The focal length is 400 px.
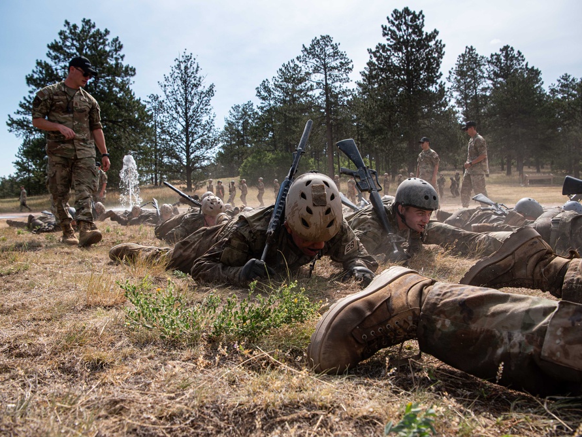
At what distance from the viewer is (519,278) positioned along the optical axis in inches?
98.3

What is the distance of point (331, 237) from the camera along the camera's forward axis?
11.1 ft

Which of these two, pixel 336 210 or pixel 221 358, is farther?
pixel 336 210

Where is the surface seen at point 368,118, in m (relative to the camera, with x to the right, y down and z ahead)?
(5.43, -7.06, 28.16)

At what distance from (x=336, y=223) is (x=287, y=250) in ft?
2.27

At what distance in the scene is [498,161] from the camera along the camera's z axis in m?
56.3

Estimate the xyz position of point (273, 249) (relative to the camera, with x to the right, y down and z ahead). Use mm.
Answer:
(-164, 289, 3720)

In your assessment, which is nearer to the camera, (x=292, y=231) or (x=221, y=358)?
(x=221, y=358)

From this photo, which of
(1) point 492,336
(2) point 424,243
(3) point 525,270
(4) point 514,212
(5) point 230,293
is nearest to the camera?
(1) point 492,336

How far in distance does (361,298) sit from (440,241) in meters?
3.66

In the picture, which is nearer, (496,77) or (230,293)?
(230,293)

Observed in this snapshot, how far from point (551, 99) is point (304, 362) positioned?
4274 centimetres

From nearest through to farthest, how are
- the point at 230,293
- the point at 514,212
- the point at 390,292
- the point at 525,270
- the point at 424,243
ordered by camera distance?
the point at 390,292 → the point at 525,270 → the point at 230,293 → the point at 424,243 → the point at 514,212

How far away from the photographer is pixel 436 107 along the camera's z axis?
2726cm

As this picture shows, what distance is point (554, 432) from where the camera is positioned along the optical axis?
1314mm

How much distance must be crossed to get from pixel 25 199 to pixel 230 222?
23.7 metres

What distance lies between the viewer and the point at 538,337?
143cm

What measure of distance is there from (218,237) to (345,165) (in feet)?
139

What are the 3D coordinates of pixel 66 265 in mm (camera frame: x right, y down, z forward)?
(-2352, 489, 4201)

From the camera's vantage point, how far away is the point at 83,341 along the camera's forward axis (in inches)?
79.3

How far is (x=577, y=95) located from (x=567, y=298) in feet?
161

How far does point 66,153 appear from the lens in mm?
5365

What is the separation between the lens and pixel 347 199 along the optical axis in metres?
7.55
